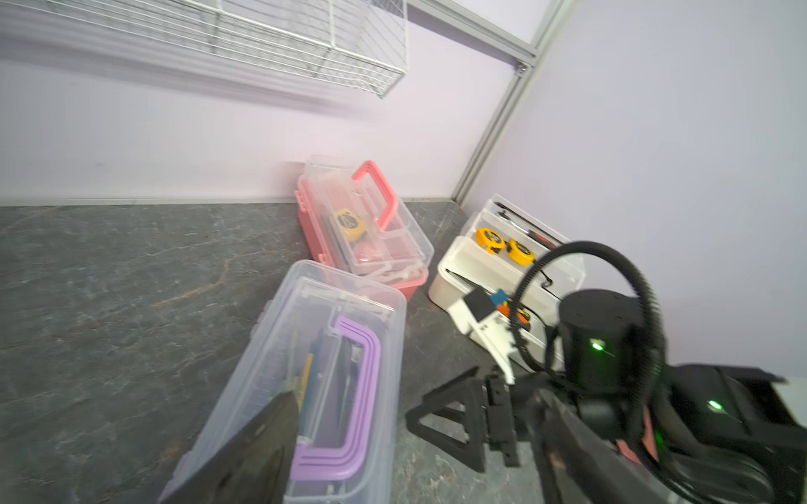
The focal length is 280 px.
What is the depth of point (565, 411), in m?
0.082
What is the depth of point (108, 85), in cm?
37.6
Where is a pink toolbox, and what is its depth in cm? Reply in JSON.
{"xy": [365, 237], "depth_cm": 41.5}
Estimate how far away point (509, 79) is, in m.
0.728
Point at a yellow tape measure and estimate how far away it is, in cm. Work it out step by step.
Pixel: (489, 238)
Opposite edges: (477, 231), (502, 249)
Apparent span = √((502 - 477)² + (249 - 231)²) = 31 px
Real span ≈ 6.3 cm
Distance from the camera = focal length × real span / apparent span = 280 × 6.3 / 31 = 56.9 cm
